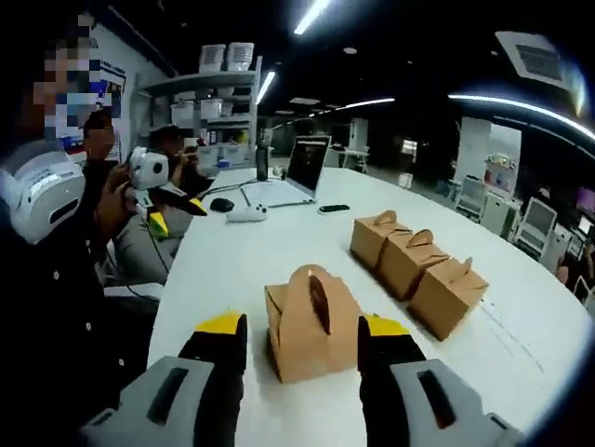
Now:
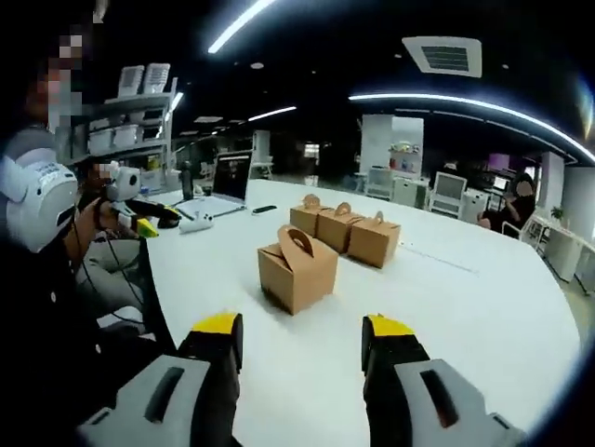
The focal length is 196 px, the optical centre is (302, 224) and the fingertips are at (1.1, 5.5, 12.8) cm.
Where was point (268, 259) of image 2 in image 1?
[269, 307]
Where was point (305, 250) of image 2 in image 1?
[320, 313]
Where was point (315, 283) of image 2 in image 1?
[318, 362]
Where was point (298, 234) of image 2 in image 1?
[319, 286]
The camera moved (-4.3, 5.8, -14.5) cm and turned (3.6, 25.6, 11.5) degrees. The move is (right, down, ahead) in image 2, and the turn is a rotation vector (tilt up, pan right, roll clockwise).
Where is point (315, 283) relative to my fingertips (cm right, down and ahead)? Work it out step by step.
In image 1: (318, 362)
Lens distortion: too large to triangulate
Estimated depth ≈ 30.0 cm
Right of the camera ≈ 2.1 cm
Down from the camera ≈ 9.3 cm
From the fingertips = (right, down, depth) - fingertips = (2.1, 9.3, 30.0) - (1.1, 5.5, 12.8) = (1.0, 3.8, 17.2) cm
Would the fingertips close on that exact spot? no
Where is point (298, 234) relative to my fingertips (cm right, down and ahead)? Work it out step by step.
In image 1: (319, 286)
Lens distortion: small
Corrected for the turn = (319, 286) rotated by (-3.6, -25.6, -11.5) degrees = (243, 308)
Shift in y = 308 - 234 = 74 px
Pixels from centre = 308 - 224 = 84 px
Depth = (focal length × move down - pixels from centre × move ahead) / shift = (196 × 5.8 - 84 × (-14.5)) / 74 = (1136.8 - (-1218)) / 74 = 2354.8 / 74 = 31.8 cm
Right of the camera = (x - centre x) × depth / focal length = (298 - 302) × 31.8 / 196 = -0.6 cm
Down from the camera = (y - centre y) × depth / focal length = (234 - 224) × 31.8 / 196 = 1.6 cm
From the fingertips = (right, down, depth) - fingertips = (-0.6, 1.6, 31.8) - (1.1, 5.5, 12.8) = (-1.7, -3.9, 19.0) cm
Would the fingertips close on that exact spot? no
